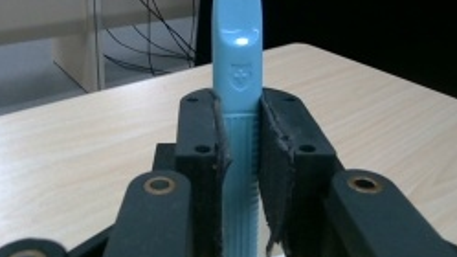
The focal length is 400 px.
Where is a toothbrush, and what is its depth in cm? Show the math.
Pixel: (235, 32)
Edge pixels: (217, 93), (259, 93)
Span in pixels = 259 - 217 = 42 px
Physical span ≈ 1.0 cm
Depth = focal length × physical span / span in pixels = 400 × 1.0 / 42 = 9.5 cm
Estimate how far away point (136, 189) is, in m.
0.07
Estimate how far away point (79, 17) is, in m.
1.60
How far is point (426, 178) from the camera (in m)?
0.39
